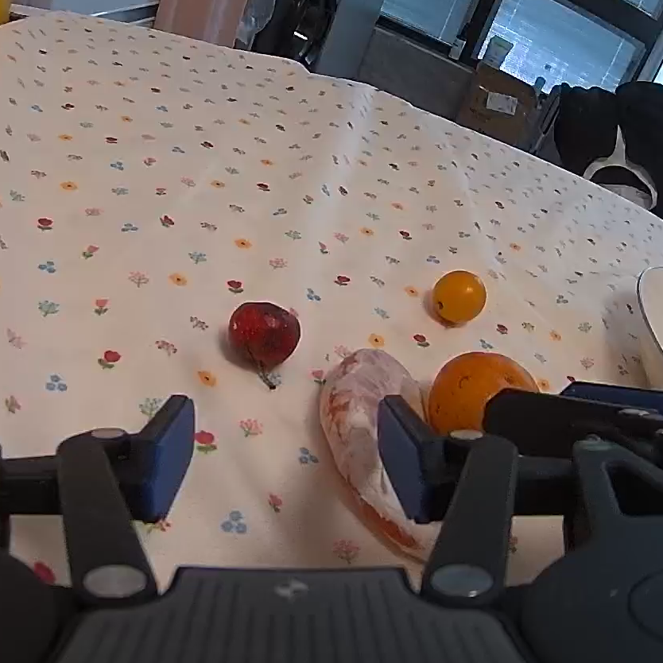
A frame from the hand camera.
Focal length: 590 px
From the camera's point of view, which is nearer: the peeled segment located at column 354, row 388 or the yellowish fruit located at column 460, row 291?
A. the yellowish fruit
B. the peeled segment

B

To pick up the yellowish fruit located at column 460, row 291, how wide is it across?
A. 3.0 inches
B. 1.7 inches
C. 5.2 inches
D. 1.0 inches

D

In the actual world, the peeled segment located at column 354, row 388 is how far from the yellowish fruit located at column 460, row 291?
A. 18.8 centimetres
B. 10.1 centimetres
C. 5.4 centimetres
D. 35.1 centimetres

B

